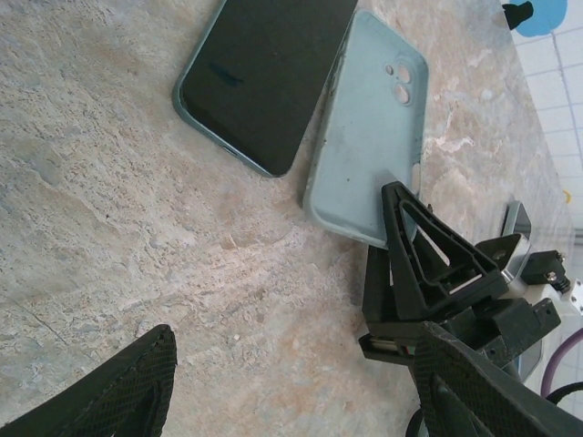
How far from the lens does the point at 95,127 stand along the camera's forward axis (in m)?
0.136

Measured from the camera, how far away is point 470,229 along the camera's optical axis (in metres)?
0.387

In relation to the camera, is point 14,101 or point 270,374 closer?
point 14,101

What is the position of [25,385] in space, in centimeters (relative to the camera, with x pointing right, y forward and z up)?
(-9.2, 12.3, -5.8)

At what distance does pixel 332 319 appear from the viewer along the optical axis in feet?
0.766

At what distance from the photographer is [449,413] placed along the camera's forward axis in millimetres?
80

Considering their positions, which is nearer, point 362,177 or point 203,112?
point 203,112

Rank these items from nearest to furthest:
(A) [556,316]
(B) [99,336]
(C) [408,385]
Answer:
(B) [99,336]
(A) [556,316]
(C) [408,385]

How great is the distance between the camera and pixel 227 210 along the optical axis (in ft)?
0.581

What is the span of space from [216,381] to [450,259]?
14.9cm

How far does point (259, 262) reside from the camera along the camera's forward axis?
0.191 m

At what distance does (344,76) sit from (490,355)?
0.175 meters

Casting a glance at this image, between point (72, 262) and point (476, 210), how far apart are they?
1.291 ft

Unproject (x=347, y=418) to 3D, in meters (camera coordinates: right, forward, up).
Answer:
(0.040, 0.249, -0.139)

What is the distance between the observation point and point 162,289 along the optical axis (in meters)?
0.156

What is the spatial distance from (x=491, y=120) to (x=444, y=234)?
286mm

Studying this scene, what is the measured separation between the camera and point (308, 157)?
0.701 ft

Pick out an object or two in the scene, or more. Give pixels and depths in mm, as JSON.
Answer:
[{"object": "phone", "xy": [264, 77], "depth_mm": 177}, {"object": "case", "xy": [369, 137], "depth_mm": 225}]
